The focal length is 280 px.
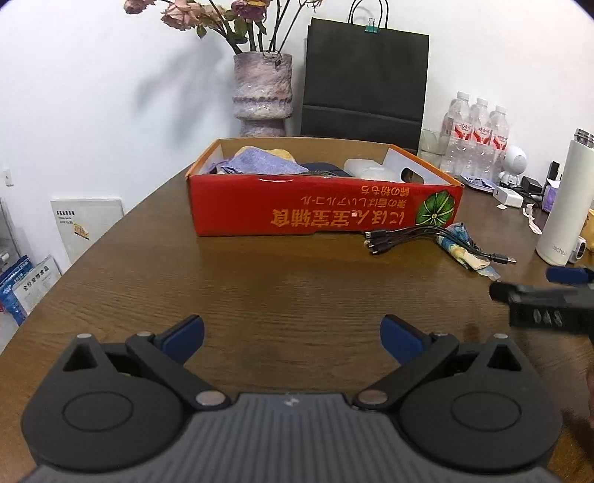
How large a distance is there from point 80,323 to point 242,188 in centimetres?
20.1

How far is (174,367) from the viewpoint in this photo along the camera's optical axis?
71mm

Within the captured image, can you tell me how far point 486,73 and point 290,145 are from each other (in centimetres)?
57.8

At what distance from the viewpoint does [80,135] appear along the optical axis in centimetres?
65.7

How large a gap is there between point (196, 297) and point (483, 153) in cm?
72.5

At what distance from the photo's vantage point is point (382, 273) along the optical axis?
25.9cm

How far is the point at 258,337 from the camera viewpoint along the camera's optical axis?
189 millimetres

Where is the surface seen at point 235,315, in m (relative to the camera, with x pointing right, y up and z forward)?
(-0.045, -0.051, 0.206)

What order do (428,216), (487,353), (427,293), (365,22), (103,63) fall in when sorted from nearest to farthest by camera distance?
(487,353), (427,293), (428,216), (365,22), (103,63)

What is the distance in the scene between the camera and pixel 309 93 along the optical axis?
49.4 cm

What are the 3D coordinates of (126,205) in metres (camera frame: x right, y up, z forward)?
(-0.548, 0.142, 0.789)

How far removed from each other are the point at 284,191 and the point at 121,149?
70.3cm

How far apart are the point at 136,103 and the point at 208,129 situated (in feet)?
0.81

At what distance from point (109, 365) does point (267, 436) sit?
0.174 feet

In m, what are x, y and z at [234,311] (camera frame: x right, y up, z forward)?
(-0.046, -0.049, 0.209)

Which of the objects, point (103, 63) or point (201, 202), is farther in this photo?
point (103, 63)

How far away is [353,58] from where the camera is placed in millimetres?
450

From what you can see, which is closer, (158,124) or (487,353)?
(487,353)

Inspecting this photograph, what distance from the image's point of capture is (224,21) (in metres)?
0.40

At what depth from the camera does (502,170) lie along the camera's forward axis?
0.58 m

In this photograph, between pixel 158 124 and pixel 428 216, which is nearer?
pixel 428 216

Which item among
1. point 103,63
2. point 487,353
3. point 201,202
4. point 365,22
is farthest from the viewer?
point 103,63

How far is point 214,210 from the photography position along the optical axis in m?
0.28
